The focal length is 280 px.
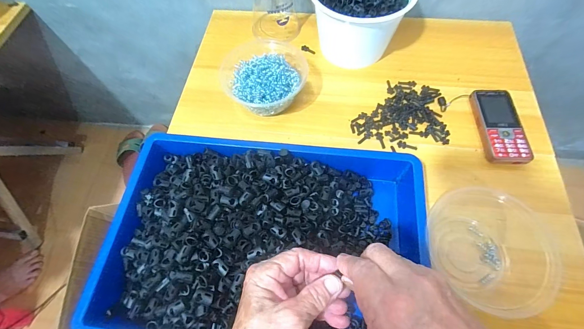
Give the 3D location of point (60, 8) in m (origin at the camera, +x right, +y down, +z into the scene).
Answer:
(-0.530, -0.357, 0.643)

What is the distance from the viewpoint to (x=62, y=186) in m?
0.999

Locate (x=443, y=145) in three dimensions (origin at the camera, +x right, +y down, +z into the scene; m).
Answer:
(0.233, -0.029, 0.431)

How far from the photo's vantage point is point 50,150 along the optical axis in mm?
958

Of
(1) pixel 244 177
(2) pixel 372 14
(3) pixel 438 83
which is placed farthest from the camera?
(3) pixel 438 83

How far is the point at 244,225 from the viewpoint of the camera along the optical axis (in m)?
0.321

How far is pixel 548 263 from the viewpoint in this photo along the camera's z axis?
305 mm

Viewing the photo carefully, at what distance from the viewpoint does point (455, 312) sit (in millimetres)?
192

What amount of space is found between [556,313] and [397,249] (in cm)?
18.9

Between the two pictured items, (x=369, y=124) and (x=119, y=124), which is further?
(x=119, y=124)

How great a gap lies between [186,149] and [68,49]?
2.101 ft

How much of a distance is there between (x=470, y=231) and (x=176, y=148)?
1.394 ft

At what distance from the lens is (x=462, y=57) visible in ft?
1.699

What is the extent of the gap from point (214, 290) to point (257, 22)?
1.674ft

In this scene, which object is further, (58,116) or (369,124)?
(58,116)

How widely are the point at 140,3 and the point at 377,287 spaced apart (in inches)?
28.05

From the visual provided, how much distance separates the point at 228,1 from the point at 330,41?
25.7 centimetres

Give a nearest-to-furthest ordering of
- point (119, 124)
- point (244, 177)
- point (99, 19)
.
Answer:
1. point (244, 177)
2. point (99, 19)
3. point (119, 124)

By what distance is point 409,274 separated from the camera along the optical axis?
20.5cm

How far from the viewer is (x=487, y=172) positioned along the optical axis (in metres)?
0.411

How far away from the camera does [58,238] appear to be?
917mm

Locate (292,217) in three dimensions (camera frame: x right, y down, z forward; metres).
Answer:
(0.001, 0.064, 0.339)

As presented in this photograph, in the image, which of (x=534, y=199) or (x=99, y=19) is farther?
(x=99, y=19)
